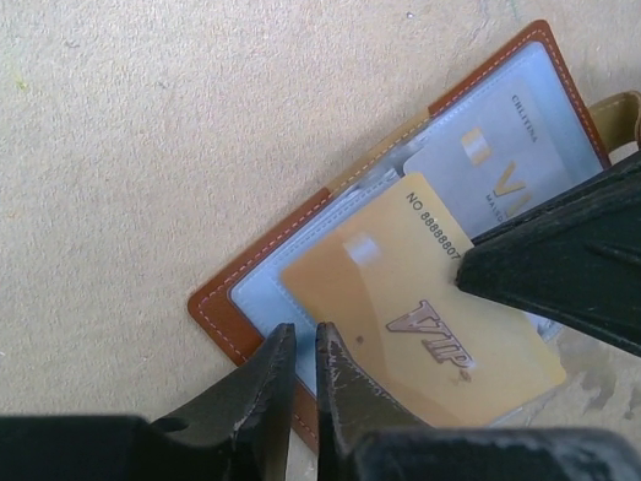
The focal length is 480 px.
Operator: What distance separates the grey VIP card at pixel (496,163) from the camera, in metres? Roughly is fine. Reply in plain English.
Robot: In this image, the depth of the grey VIP card at pixel (496,163) is roughly 0.16 m.
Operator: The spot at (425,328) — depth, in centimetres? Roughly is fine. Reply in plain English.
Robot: The spot at (425,328) lies at roughly 15 cm from the camera.
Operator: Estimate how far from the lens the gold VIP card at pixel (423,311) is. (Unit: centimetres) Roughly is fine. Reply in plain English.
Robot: From where the picture was taken, the gold VIP card at pixel (423,311) is about 15 cm away.
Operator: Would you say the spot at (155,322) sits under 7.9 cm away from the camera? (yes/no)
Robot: no
